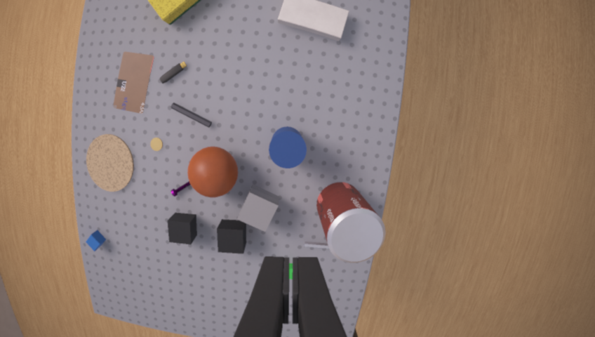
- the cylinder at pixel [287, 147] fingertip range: 25.3 cm
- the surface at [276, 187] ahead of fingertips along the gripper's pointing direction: 32.7 cm
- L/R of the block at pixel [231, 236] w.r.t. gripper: Left
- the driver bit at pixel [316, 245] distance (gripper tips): 35.6 cm
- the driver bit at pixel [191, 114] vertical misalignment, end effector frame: 4.4 cm up
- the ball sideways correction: 9.5 cm left
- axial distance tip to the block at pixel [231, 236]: 28.9 cm
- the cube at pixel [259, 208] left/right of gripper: Left
